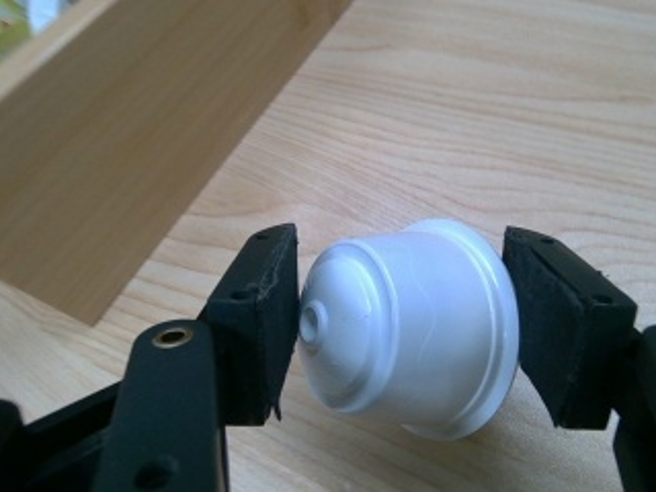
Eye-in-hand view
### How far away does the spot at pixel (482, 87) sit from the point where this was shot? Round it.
The depth is 18cm.

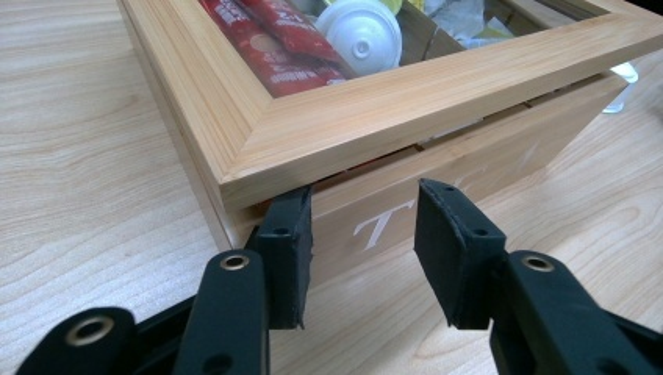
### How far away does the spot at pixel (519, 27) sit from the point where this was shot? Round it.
The depth is 21cm.

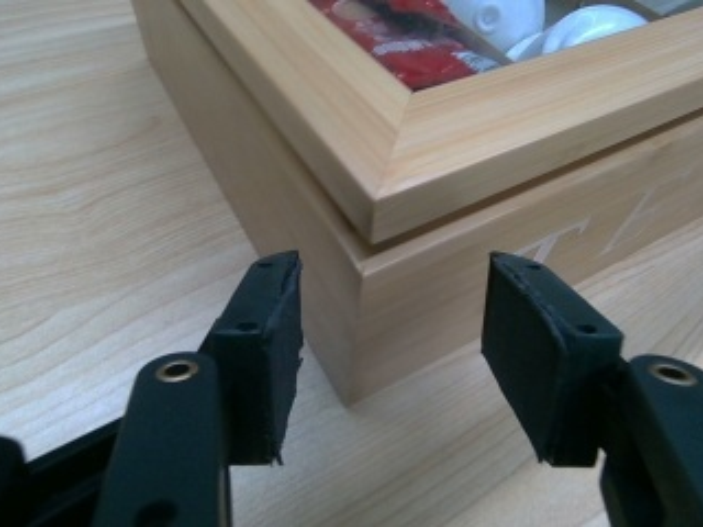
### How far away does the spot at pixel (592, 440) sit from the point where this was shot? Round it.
The depth is 8cm.

